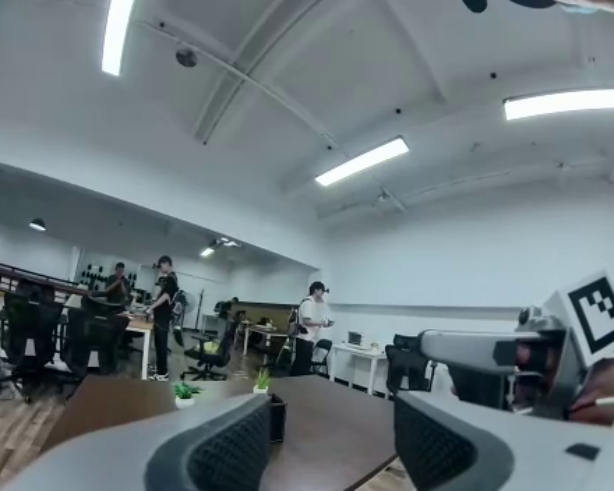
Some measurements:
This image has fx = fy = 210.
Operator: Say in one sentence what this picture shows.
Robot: It shows a wide-angle view of a white-walled room with desks, office chairs and a few people, seen past the jaws of a gripper.
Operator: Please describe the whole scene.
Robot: A gripper with dark, textured pads reaches over a brown table that holds small green potted plants. Behind it, several people stand among desks and black office chairs in a room with white walls. Bright strip lights hang from the pale ceiling.
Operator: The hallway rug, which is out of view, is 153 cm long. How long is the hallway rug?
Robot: The hallway rug is 153 cm long.
Operator: What distance is there between the holder at (278, 417) and the spot at (341, 301)? Reply in plain English.
Robot: Roughly 3.40 metres.
Operator: How much further from the camera does the spot at (373, 268) appear to be than the spot at (413, 158)? Reply in plain English.
Robot: 0.81 metres.
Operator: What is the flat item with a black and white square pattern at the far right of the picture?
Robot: A printed square marker
Operator: Tell me the distance from the viewpoint to the holder at (278, 417). Reply in plain English.
Robot: The depth is 0.44 metres.
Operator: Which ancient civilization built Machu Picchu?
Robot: Machu Picchu was built by the Inca.
